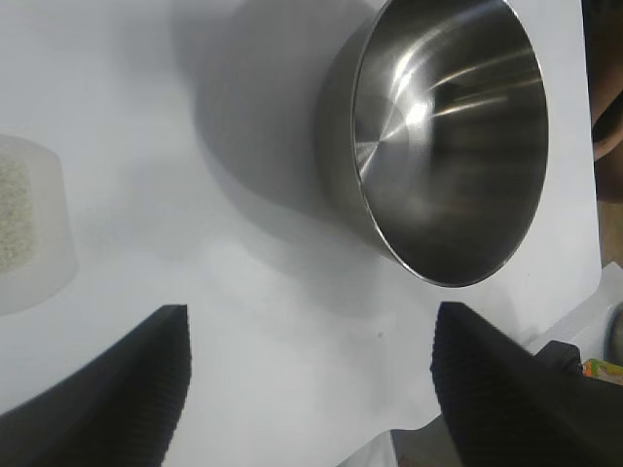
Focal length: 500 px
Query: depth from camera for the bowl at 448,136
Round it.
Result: 42 centimetres.
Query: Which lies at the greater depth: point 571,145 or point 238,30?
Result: Point 571,145.
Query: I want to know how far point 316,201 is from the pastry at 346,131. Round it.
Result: I don't see any pastry in this image.
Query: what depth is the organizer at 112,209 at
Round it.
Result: I can't spot any organizer.
